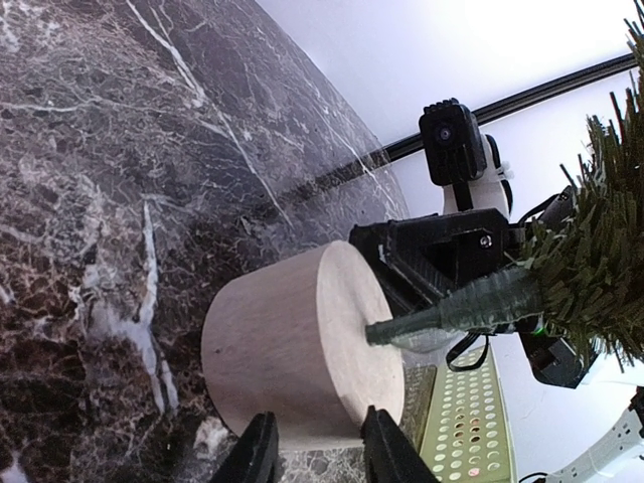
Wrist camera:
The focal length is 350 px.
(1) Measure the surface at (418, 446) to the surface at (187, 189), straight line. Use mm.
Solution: Best guess: 294 mm.
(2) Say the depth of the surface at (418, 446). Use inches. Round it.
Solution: The surface at (418, 446) sits about 11 in away.
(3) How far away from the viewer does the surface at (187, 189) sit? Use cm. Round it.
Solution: I'd say 14 cm.
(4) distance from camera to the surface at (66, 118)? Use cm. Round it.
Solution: Approximately 9 cm.
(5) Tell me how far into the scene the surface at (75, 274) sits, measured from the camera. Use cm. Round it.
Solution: Maybe 8 cm.
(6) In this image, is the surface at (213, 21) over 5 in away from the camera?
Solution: Yes
